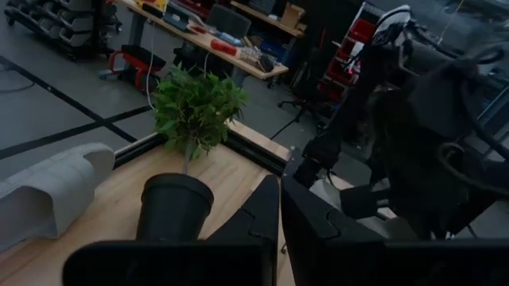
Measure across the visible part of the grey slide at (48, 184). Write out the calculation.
True size ≈ 10.0 cm
Edges: (38, 162), (68, 227)
Size in the image = √((68 − 38)² + (227 − 162)²) = 72 px
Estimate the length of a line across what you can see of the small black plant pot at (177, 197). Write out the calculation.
True size ≈ 10.1 cm
Edges: (143, 204), (208, 213)
Size in the image = √((208 − 143)² + (213 − 204)²) = 66 px
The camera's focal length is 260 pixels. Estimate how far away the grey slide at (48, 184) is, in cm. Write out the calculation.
Distance = focal length × true size ÷ size in the image = 260 × 10.0 ÷ 72 = 36.1 cm
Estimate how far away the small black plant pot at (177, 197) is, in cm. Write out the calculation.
Distance = focal length × true size ÷ size in the image = 260 × 10.1 ÷ 66 = 39.8 cm
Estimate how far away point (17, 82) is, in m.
1.940
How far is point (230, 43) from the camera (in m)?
2.261
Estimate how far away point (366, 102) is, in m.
0.564
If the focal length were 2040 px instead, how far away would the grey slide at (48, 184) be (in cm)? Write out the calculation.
Distance = focal length × true size ÷ size in the image = 2040 × 10.0 ÷ 72 = 283.3 cm
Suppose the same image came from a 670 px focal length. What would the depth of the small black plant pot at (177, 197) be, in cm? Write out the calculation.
Distance = focal length × true size ÷ size in the image = 670 × 10.1 ÷ 66 = 102.5 cm
